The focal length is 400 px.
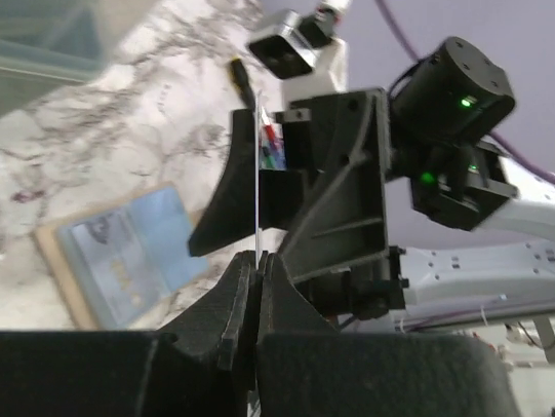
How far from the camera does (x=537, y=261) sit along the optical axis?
18.32 inches

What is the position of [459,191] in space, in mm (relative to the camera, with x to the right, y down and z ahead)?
(147, -14, 323)

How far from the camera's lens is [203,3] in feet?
1.92

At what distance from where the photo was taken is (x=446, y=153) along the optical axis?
31.3 cm

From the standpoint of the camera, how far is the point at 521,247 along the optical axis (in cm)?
48.6

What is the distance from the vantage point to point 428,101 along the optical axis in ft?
0.93

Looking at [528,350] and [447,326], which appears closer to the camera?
[447,326]

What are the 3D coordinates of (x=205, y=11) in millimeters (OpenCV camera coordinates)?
(-104, -285, 583)

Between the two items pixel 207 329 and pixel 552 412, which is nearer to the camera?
pixel 207 329

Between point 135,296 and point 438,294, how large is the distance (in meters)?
0.36

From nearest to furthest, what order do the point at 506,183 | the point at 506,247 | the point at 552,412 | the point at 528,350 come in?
1. the point at 506,183
2. the point at 506,247
3. the point at 528,350
4. the point at 552,412

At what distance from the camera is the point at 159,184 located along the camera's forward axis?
41.6 cm

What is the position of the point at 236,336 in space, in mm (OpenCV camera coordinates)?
(-8, 24, 74)

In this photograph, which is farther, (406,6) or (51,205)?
(406,6)

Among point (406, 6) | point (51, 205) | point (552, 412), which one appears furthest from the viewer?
point (552, 412)

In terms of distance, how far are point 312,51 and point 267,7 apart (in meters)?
0.57

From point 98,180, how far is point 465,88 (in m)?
0.30

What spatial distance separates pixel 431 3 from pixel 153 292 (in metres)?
0.64

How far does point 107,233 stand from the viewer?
33.1 centimetres

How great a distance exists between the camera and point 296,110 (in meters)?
0.29

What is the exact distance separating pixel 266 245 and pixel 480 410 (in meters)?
0.52

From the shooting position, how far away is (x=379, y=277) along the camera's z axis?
52.3cm

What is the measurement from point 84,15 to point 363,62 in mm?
628
